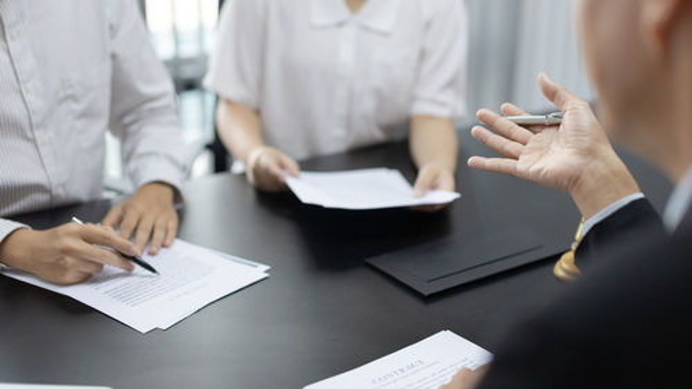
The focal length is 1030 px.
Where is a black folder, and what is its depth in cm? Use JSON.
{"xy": [462, 259], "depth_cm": 142.9}
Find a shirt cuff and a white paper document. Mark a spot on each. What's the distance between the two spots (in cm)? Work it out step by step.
Shirt cuff: at (609, 212), depth ≈ 123.5 cm
White paper document: at (361, 190), depth ≈ 163.0 cm
Gap in the image plane ≈ 29.3 cm
Depth gap = 163.0 - 123.5 = 39.5 cm
Distance = √(gap in the image plane² + depth gap²) = √(29.3² + 39.5²) = 49.2 cm
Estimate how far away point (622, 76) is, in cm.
98.6
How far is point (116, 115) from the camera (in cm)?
181.0
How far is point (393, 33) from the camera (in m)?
1.99
